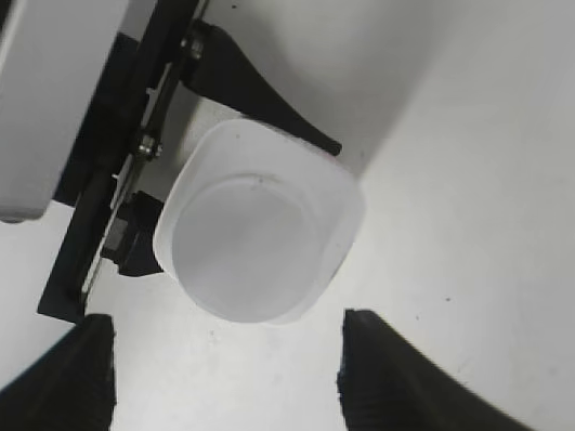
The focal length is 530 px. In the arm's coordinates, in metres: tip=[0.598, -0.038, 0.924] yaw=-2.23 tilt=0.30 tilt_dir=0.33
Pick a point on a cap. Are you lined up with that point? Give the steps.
Cap: at (243, 244)
Where the gripper would land: (243, 323)
Error right in the picture ≈ 0.000 m
Error up in the picture ≈ 0.020 m
Picture right, in the arm's axes = (cos(yaw), sin(yaw)) = (cos(-2.23), sin(-2.23)) = (-0.612, -0.790)
Picture up, in the arm's axes = (-sin(yaw), cos(yaw)) = (0.790, -0.612)
Move = error right × picture right + error up × picture up = 0.000 × (-0.612, -0.790) + 0.020 × (0.790, -0.612) = (0.016, -0.012) m
Target = tip + move = (0.598, -0.038) + (0.016, -0.012) = (0.614, -0.050) m
Length of the move = √(0.016² + (-0.012)²) = 0.02000 m
Lined up (within 0.02 m)? 0.02000 ≥ 0.02, so no
